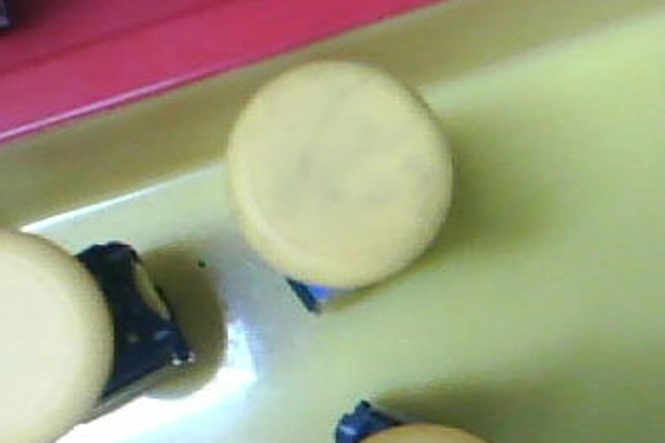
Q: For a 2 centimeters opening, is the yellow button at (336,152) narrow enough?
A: No.
